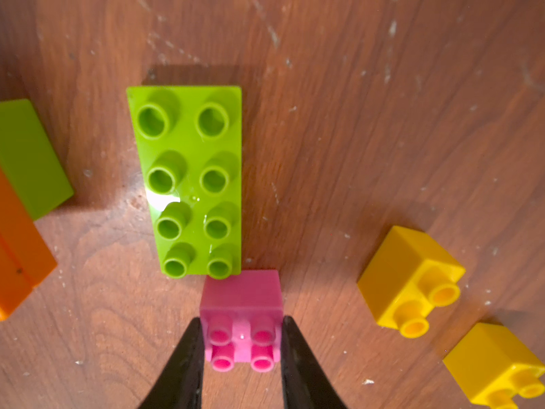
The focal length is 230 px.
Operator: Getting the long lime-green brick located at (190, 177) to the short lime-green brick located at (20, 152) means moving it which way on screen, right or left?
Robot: left
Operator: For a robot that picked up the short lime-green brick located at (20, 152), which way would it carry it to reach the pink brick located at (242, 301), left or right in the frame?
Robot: right
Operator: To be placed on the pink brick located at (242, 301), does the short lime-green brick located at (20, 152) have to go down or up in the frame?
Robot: down
